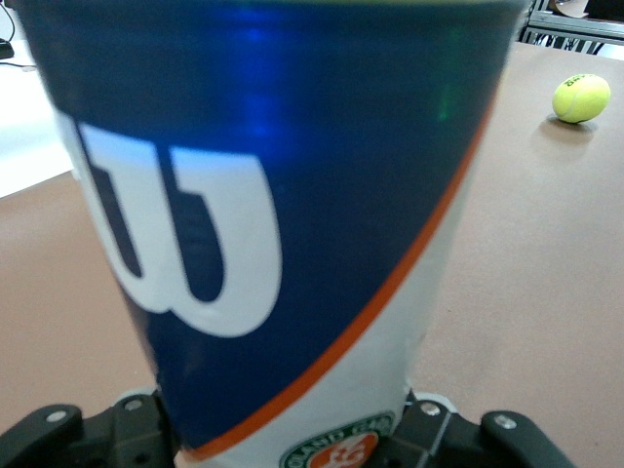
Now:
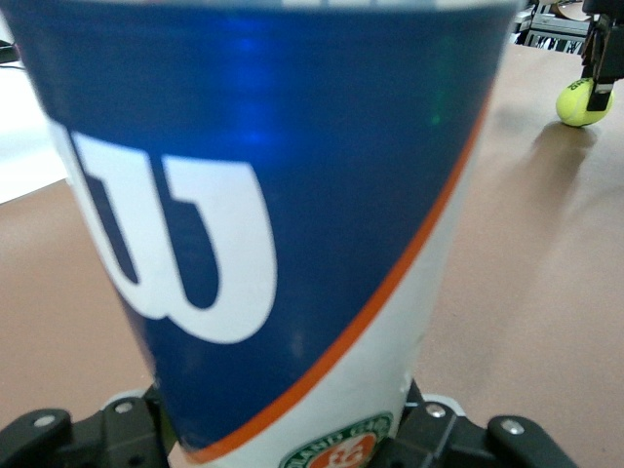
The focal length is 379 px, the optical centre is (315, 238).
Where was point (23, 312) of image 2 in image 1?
[16, 308]
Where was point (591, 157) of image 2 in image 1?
[587, 154]
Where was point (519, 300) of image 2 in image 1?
[514, 296]
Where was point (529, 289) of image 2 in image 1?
[524, 284]
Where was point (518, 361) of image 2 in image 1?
[512, 356]
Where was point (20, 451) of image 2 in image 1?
on the gripper
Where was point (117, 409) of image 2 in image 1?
on the gripper
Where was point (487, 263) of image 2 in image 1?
[483, 259]
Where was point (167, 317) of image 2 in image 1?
moved
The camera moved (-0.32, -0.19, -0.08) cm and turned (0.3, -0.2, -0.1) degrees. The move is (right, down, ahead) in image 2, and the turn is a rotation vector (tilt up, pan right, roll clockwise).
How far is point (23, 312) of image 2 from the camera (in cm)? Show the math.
Match in image 1: (16, 308)
Lens distortion: small
Without the rotation = (16, 308) rotated by (-0.3, 0.2, 0.1) degrees = (18, 309)
Parallax in x = 18 - 23 = -5 px, too small to triangulate
Depth by eye ≈ 25.1 cm
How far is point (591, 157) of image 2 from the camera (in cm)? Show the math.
Match in image 1: (587, 154)
Lens distortion: small
Without the rotation = (587, 154) rotated by (-0.3, 0.2, 0.1) degrees = (589, 156)
Parallax in x = 589 - 591 = -2 px, too small to triangulate
Depth by eye ≈ 47.5 cm
